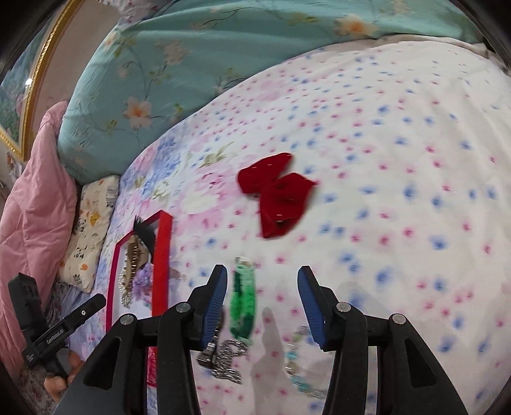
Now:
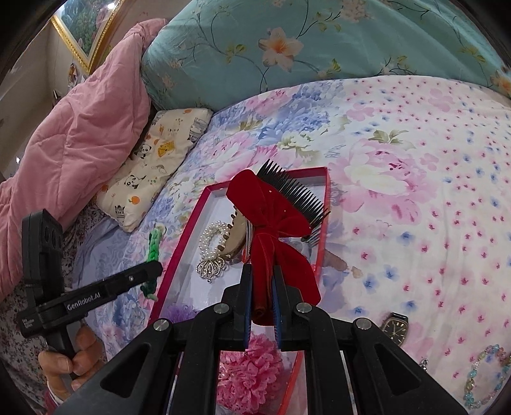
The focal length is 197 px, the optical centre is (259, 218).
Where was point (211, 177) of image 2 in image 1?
[122, 235]
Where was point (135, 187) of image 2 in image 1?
[82, 256]
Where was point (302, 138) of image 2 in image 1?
[163, 185]
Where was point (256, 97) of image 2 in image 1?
[139, 156]
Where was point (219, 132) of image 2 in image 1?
[125, 194]
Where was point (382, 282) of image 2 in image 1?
[198, 281]
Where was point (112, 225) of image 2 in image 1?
[77, 291]
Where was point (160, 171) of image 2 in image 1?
[95, 239]
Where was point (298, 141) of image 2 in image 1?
[161, 188]
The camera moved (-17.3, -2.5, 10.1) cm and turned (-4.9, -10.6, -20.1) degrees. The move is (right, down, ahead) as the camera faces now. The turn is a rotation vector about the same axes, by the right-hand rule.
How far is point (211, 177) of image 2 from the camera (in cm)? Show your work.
Match in image 1: (122, 235)
Lens distortion: too large to triangulate
Depth ≈ 39.6 cm
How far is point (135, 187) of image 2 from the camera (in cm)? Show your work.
Match in image 1: (82, 256)
Lens distortion: too large to triangulate
Depth ≈ 46.4 cm
